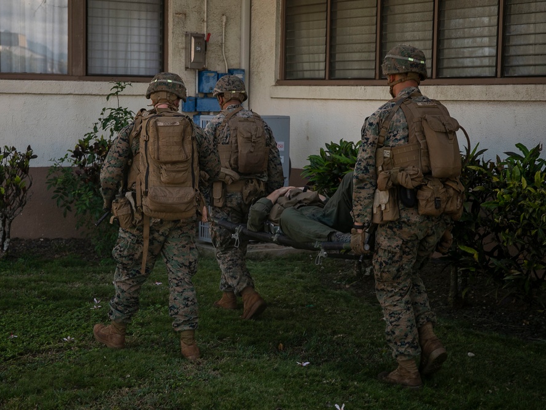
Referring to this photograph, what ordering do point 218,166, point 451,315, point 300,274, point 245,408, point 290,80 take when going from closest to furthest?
point 245,408 → point 218,166 → point 451,315 → point 300,274 → point 290,80

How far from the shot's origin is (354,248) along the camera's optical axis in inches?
185

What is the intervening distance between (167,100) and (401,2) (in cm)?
393

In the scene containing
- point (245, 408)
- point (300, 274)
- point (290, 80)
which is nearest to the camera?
point (245, 408)

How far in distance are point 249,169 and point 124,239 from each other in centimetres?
141

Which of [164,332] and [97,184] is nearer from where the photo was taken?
[164,332]

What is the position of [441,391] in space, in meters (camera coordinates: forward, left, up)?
(4.67, -1.10, -1.21)

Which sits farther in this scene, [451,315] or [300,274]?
[300,274]

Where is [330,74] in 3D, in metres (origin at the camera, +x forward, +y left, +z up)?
(8.83, -0.71, 1.60)

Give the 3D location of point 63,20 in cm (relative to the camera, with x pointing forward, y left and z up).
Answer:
(901, 263, 231)

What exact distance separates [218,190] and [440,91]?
9.09ft

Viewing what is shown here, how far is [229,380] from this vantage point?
4.65m

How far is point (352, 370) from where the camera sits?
5.05m

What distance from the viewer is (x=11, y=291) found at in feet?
22.0

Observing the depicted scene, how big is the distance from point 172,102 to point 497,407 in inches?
118

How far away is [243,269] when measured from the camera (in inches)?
244

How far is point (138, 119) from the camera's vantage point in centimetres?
500

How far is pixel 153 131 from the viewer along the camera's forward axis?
4.81 metres

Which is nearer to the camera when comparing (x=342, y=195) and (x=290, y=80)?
(x=342, y=195)

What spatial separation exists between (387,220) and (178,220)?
148 cm

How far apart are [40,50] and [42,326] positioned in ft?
14.5

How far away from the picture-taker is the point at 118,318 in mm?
5183

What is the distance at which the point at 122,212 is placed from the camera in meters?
4.96
